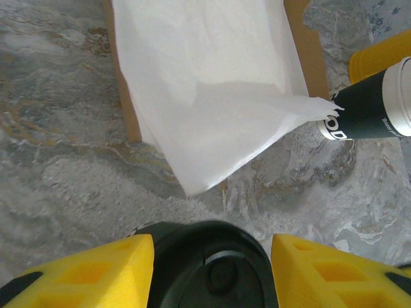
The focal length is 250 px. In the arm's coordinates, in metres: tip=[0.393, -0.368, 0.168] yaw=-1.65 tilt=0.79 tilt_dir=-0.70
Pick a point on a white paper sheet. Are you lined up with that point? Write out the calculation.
White paper sheet: pixel (205, 83)
Spot straight below the gripper: (178, 237)
Error right in the picture ≈ 0.056 m
Error up in the picture ≈ 0.123 m
Picture right, in the arm's axes = (cos(yaw), sin(yaw)) = (cos(-1.65), sin(-1.65)) = (-0.079, -0.997)
Picture up, in the arm's axes = (-sin(yaw), cos(yaw)) = (0.997, -0.079)
Move = error right × picture right + error up × picture up = 0.056 × (-0.079, -0.997) + 0.123 × (0.997, -0.079) = (0.118, -0.066) m
New position = tip + move = (0.393, -0.368) + (0.118, -0.066) = (0.511, -0.434) m
Distance to move = √(0.118² + (-0.066)²) = 0.135 m
Lined up (within 0.02 m)? 0.135 ≥ 0.02, so no
